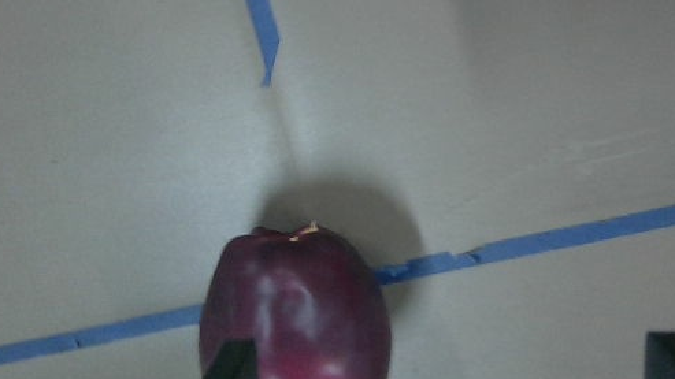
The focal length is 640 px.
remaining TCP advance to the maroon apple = 3 inches
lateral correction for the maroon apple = Left
